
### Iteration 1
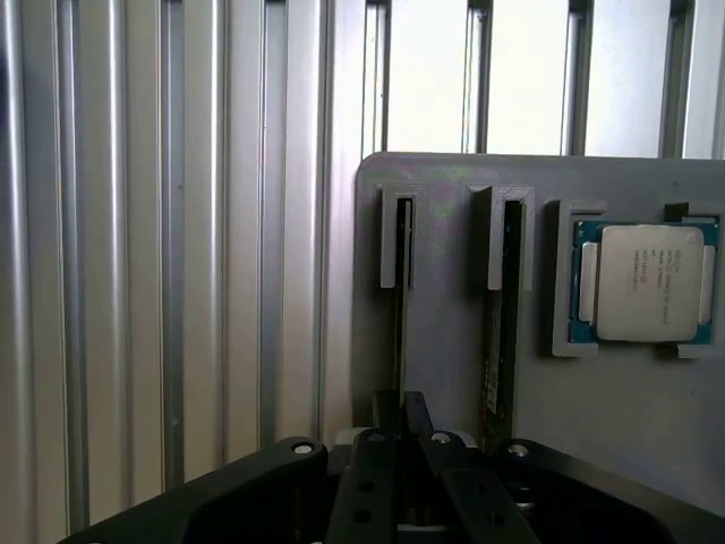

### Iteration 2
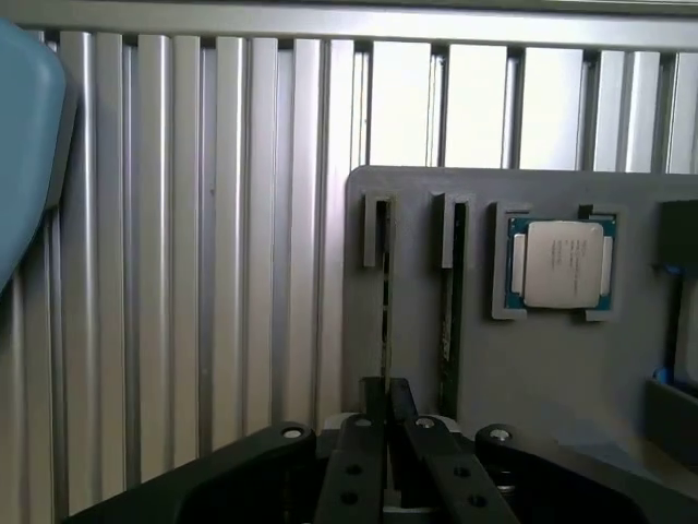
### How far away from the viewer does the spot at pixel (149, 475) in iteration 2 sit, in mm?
232

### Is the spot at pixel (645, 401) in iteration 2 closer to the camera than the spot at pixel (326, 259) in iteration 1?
Nope.

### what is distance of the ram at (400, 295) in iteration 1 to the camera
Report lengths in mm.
158

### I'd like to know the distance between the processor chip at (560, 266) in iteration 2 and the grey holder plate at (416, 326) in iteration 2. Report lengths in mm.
75

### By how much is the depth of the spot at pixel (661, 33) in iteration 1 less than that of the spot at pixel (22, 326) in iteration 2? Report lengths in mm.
54

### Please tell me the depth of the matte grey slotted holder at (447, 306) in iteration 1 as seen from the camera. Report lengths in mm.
172

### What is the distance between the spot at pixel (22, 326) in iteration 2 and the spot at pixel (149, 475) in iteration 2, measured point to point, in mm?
106

